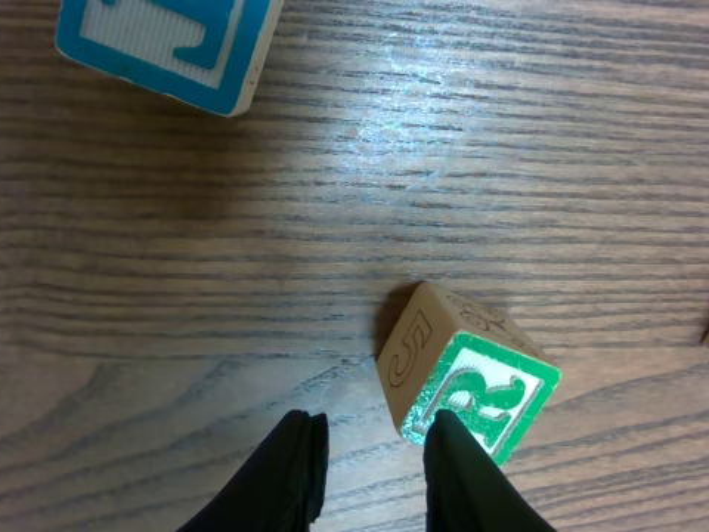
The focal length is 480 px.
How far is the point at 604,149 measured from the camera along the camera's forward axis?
0.417 ft

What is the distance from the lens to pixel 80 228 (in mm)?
117

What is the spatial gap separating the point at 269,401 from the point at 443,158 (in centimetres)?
8.3

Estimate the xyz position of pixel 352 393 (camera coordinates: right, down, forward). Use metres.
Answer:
(-0.001, 0.038, 0.141)

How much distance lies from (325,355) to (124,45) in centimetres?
8.9

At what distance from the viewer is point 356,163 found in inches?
4.73

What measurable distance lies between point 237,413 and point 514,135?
0.108 m

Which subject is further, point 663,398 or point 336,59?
point 663,398

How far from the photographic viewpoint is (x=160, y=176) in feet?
0.379

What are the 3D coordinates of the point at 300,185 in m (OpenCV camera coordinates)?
(-0.013, -0.020, 0.120)

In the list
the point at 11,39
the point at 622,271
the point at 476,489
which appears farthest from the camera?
the point at 622,271

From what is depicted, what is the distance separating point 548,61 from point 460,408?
0.087m

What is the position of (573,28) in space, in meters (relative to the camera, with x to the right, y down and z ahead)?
(0.054, -0.058, 0.116)

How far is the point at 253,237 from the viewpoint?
0.403 feet

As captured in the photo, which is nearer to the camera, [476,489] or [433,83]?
[476,489]

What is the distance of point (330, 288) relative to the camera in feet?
0.426

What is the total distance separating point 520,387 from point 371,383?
0.046 m

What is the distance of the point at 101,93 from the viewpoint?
0.357ft

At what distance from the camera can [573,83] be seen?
0.396 feet

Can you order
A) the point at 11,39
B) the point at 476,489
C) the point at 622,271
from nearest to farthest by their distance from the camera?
the point at 476,489 → the point at 11,39 → the point at 622,271

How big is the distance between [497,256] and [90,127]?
0.350ft

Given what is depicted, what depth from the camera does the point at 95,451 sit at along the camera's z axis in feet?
0.450
